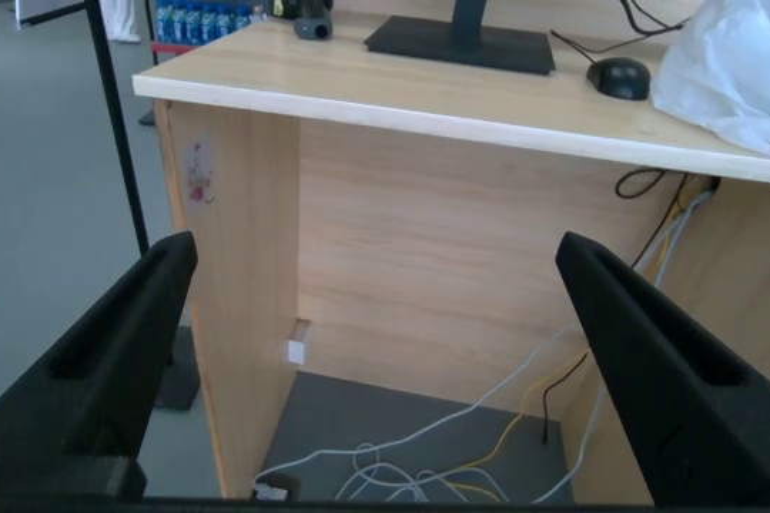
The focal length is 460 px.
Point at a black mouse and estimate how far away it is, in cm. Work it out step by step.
Position in the image: (618, 73)
Endpoints: (587, 74), (650, 81)
Apparent size = √((650 - 587)² + (81 - 74)²) = 63 px
True size ≈ 6.5 cm
Distance = focal length × true size / apparent size = 460 × 6.5 / 63 = 47.5 cm
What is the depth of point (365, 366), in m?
1.267
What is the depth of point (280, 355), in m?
1.108
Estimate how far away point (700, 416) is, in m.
0.076
